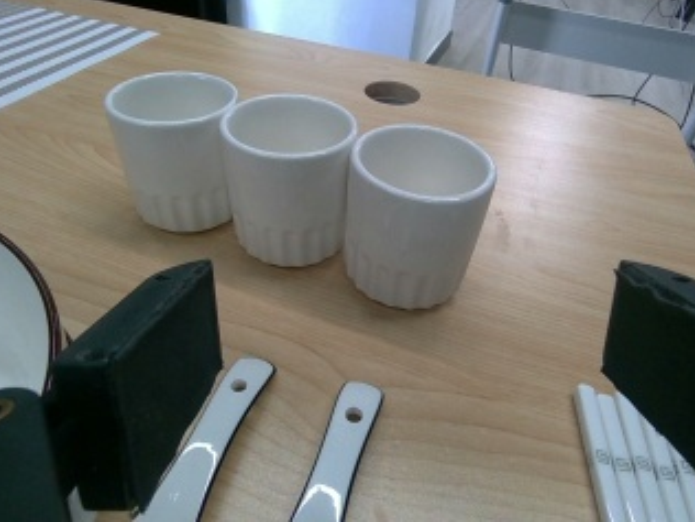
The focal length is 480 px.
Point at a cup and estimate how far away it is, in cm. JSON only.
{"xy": [423, 175], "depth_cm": 23.9}
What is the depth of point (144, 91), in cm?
24.9
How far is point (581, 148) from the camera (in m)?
0.374
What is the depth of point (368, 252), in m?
0.214
